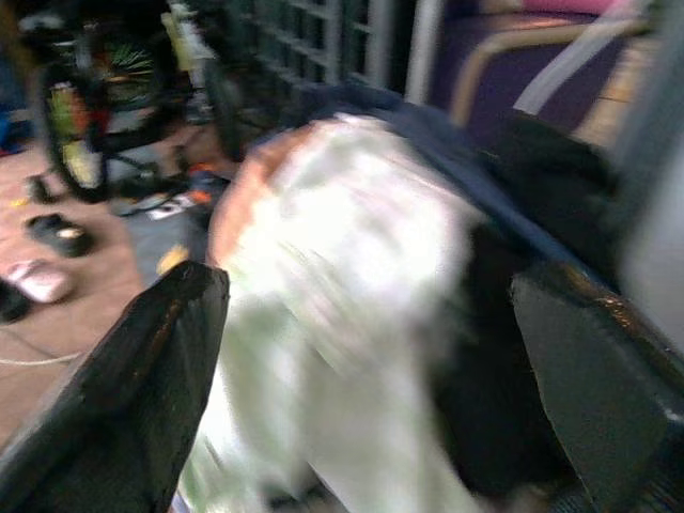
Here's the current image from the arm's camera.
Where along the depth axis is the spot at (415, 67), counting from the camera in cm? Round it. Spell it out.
one hundred seventeen centimetres
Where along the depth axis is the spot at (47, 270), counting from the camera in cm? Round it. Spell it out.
one hundred twelve centimetres
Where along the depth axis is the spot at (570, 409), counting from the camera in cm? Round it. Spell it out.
eight centimetres
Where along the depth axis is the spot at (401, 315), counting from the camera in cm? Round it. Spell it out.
twenty-two centimetres
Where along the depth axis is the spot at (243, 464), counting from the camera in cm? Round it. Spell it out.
twenty-one centimetres
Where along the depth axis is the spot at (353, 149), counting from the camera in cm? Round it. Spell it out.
thirty-one centimetres
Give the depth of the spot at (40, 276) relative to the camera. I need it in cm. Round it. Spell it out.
one hundred ten centimetres
